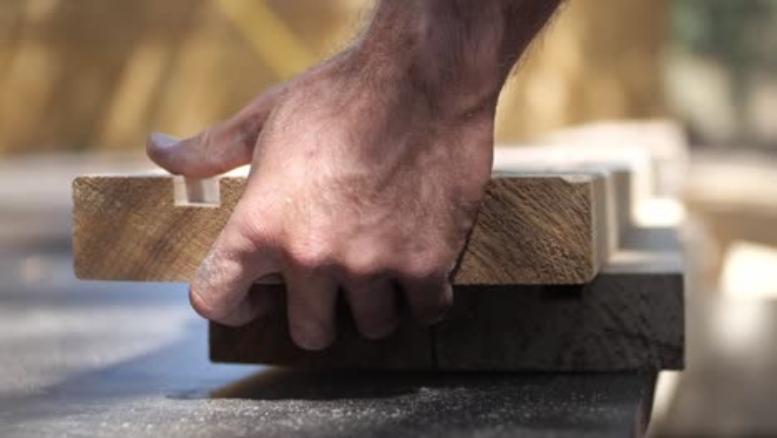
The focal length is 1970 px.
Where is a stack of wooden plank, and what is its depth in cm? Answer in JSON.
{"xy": [507, 272], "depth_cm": 70.5}
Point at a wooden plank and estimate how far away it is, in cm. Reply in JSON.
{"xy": [497, 243], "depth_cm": 70.4}
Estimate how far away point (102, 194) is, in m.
0.75
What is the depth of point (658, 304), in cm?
76.3
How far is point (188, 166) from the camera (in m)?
0.74
